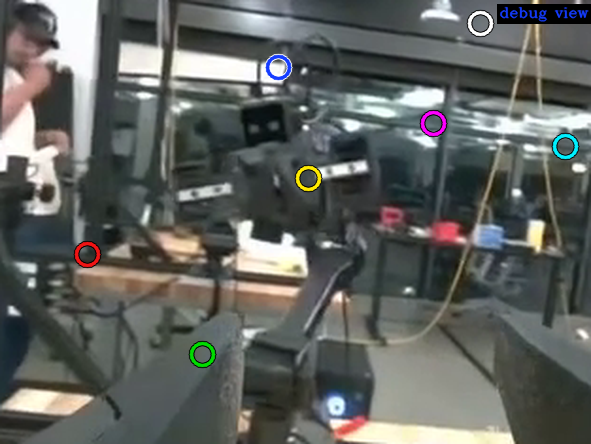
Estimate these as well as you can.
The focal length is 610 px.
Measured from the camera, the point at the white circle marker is 462 centimetres away.
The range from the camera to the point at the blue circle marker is 468 centimetres.
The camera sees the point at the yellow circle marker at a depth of 53 centimetres.
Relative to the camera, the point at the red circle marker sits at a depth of 189 centimetres.
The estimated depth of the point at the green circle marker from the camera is 9 centimetres.
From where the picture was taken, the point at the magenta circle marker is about 466 centimetres away.
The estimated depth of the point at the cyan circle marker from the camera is 465 centimetres.
